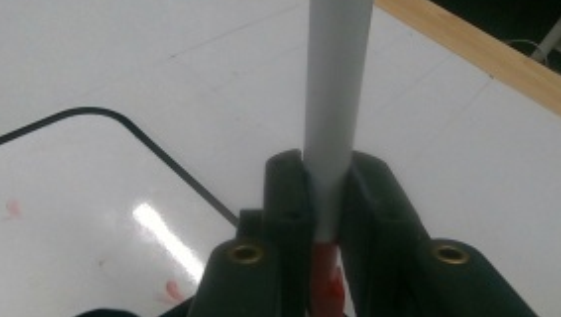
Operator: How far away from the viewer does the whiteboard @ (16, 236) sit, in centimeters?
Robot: Somewhere near 13.4 cm.
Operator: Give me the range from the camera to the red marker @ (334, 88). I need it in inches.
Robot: It's roughly 3.2 in from the lens.
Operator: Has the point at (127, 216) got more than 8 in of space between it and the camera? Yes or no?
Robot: no
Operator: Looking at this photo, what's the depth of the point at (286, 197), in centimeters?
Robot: The camera is 8.5 cm from the point at (286, 197).
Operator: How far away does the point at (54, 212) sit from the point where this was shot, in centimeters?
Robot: It's roughly 14.2 cm from the lens.
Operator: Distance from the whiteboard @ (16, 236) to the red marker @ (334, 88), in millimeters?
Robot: Close to 113 mm.
